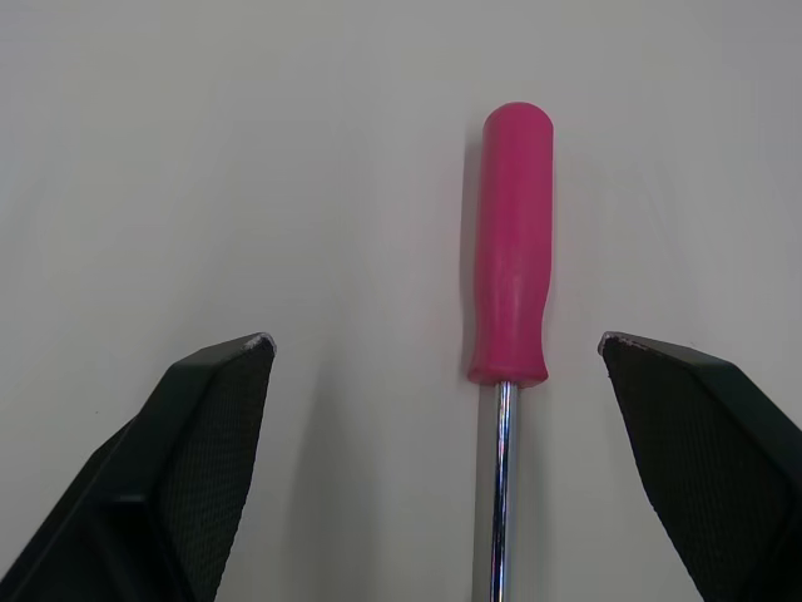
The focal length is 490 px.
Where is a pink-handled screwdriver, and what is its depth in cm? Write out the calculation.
Position in the image: (514, 228)
Opposite edges: (473, 351), (542, 353)
Size in the image = √((542 - 473)² + (353 - 351)²) = 69 px
True size ≈ 1.7 cm
Distance from the camera = focal length · true size / size in the image = 490 · 1.7 / 69 = 12.1 cm
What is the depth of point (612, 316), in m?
0.138
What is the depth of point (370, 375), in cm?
12.6
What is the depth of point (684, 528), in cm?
7.3
